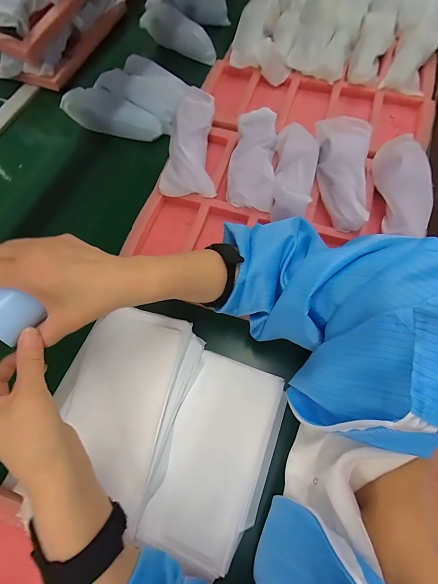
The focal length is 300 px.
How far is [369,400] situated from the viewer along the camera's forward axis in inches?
9.18

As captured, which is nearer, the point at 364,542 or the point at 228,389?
the point at 364,542

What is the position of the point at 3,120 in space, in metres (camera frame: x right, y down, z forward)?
(-0.426, -0.339, 0.589)

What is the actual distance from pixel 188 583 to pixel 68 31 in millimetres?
970

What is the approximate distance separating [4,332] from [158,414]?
21.2 centimetres

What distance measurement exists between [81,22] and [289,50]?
1.542 feet

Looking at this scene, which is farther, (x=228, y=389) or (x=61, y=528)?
(x=228, y=389)

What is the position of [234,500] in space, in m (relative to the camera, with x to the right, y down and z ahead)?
(0.019, 0.257, 0.367)

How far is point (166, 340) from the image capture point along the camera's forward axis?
1.344ft

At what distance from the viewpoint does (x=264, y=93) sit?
0.619 meters

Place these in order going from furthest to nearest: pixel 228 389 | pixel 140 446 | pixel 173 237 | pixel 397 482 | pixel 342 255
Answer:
pixel 173 237, pixel 228 389, pixel 140 446, pixel 342 255, pixel 397 482

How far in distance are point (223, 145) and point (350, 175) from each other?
241mm

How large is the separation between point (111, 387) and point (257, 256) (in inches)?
9.69

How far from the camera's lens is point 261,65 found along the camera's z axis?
593 millimetres

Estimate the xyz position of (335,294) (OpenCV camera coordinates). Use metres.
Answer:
(0.113, 0.002, 0.288)

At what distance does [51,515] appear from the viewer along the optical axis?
0.220 meters

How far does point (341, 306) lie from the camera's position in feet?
0.920

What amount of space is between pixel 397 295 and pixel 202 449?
310 millimetres

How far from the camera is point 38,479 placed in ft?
0.719

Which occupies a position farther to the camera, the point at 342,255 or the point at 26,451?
the point at 342,255

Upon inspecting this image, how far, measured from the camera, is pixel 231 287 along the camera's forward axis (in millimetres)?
348

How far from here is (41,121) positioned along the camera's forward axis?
74.9 cm

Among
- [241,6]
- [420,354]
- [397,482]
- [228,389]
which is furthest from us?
[241,6]
